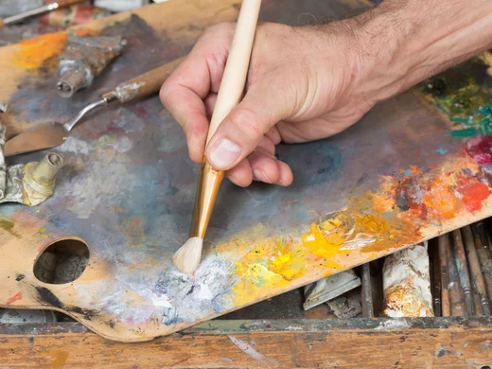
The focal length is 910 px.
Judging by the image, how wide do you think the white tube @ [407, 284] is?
The breadth of the white tube @ [407, 284] is about 3.2 cm.
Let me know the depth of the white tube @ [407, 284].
Along the camera's viewing axis, the white tube @ [407, 284] is 61.8 cm out.
